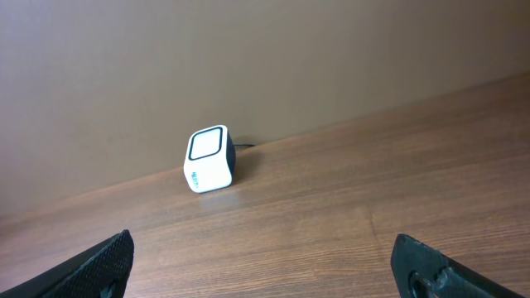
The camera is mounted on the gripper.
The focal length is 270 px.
Is the separation between the boxy white scanner and the tool tip below 19 cm? no
